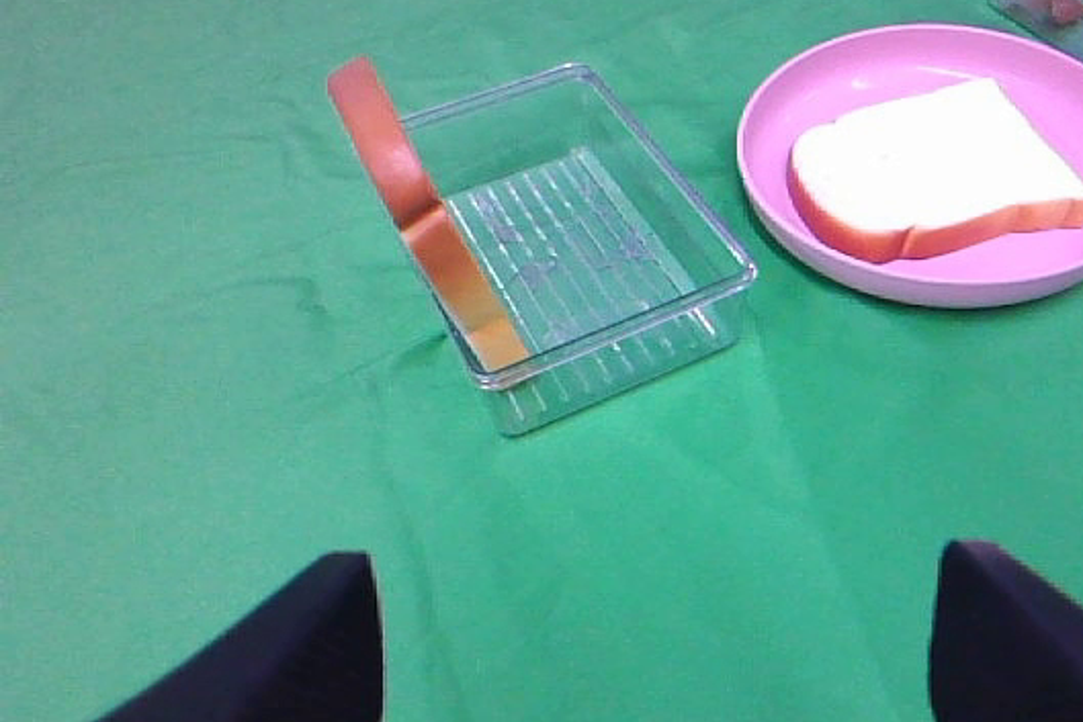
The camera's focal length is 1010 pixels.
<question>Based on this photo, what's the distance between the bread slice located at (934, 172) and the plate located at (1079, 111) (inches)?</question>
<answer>4.1 in.</answer>
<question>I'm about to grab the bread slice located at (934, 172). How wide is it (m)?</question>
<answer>0.131 m.</answer>
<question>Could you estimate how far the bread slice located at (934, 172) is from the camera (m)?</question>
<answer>0.509 m.</answer>
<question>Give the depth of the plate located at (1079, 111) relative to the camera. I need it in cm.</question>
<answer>54.7 cm.</answer>
